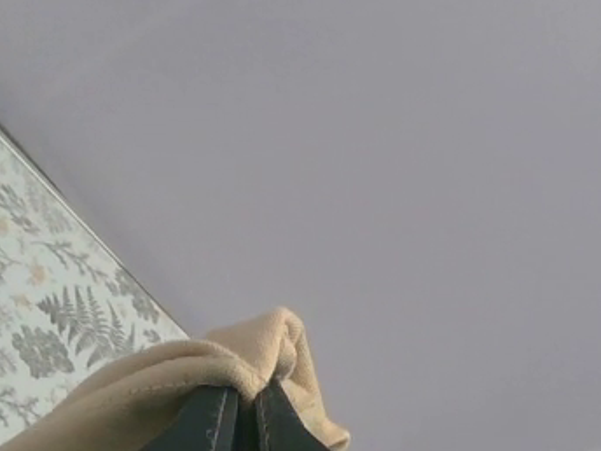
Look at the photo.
1. distance from camera to the surface at (580,180)? In metres, please.
0.751 metres.
2. Depth of the surface at (13,404) from the viewer? In metres, please.
0.562 metres.
3. Distance, the surface at (580,180) to the surface at (404,388)? In metres, please.
0.364 metres.
4. So how far away from us is the surface at (107,151) in this picture? In metres, please.
0.746 metres.
5. Which is closer to where the photo was taken from, the surface at (254,102) or the surface at (404,388)?
The surface at (254,102).
